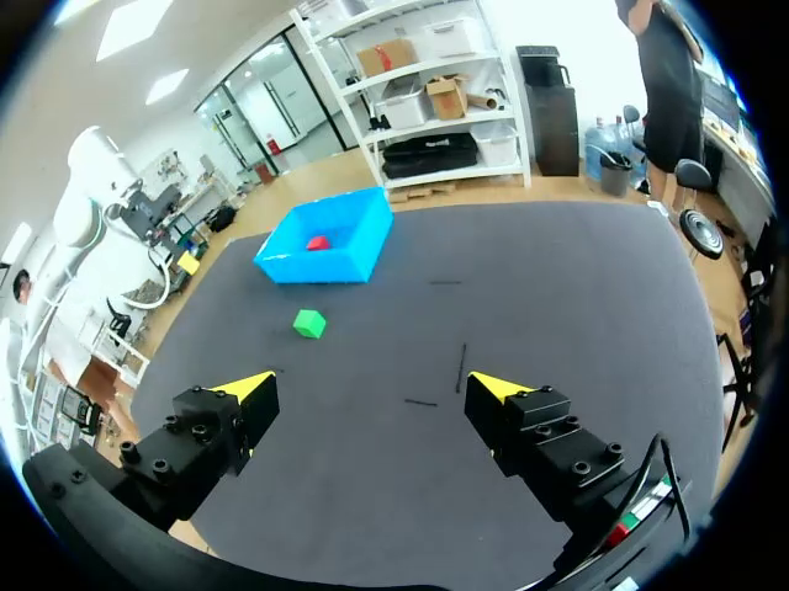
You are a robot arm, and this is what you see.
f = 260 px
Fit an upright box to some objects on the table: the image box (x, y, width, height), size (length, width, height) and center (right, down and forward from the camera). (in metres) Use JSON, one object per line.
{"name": "green cube", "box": [293, 309, 34, 30], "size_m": [0.035, 0.034, 0.028], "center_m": [-0.119, 0.045, 0.362]}

